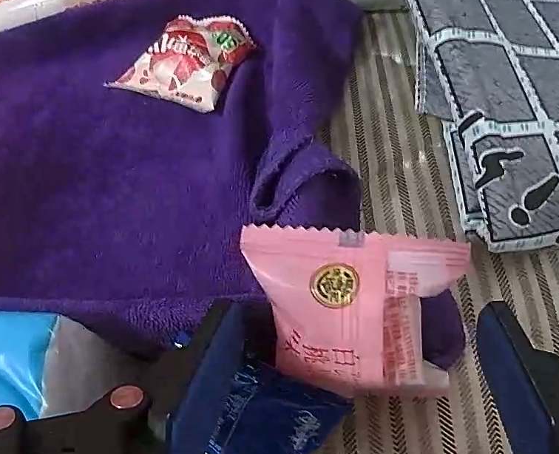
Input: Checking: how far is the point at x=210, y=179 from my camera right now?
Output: Roughly 192 millimeters.
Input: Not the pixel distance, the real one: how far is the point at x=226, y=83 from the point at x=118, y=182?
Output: Roughly 73 millimeters.
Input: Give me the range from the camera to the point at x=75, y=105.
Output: Roughly 241 millimeters.
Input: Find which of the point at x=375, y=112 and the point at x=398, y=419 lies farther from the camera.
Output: The point at x=375, y=112.
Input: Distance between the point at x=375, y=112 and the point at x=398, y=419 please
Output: Roughly 144 millimeters.
